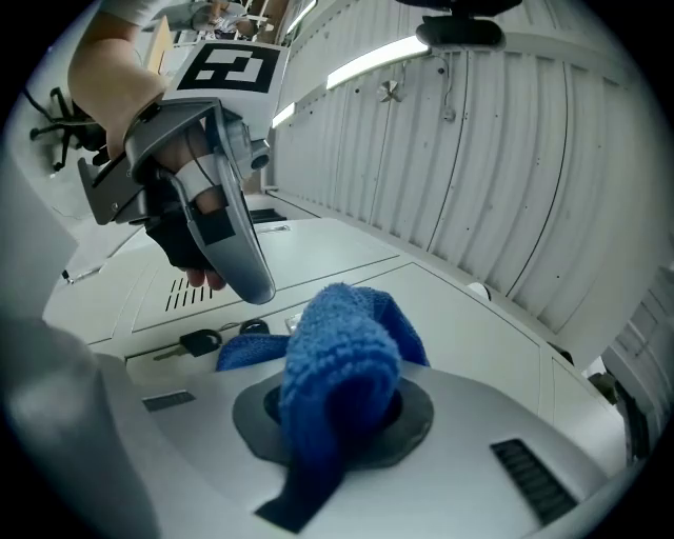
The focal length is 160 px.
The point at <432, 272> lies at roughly 0.265 m from the camera.
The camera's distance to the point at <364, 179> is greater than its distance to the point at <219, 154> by 1.587 m.
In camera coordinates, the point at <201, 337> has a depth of 0.110 m.
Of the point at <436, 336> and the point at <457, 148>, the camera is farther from the point at <457, 148>.
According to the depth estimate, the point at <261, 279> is 0.103 m from the camera.
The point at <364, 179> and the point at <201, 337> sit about 1.927 m from each other.
